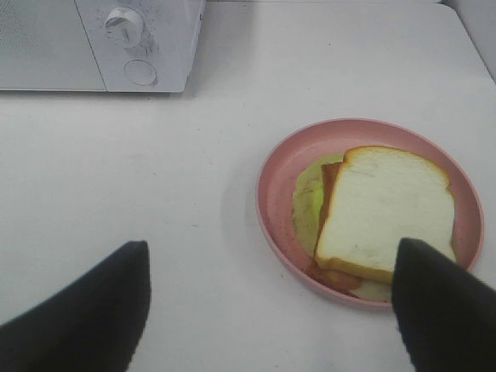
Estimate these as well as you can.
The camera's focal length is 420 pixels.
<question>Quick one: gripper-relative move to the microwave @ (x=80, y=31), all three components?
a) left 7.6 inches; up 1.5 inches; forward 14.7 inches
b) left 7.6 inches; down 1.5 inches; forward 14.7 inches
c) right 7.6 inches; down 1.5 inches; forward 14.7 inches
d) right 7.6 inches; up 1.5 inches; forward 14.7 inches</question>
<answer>a</answer>
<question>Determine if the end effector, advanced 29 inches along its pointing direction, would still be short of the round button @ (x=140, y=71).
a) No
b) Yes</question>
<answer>a</answer>
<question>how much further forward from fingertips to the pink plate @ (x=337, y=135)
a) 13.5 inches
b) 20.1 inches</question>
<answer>a</answer>
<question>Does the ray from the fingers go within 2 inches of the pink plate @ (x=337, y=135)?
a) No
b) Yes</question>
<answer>a</answer>
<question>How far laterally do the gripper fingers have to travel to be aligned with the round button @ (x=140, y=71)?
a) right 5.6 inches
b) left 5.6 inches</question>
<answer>b</answer>
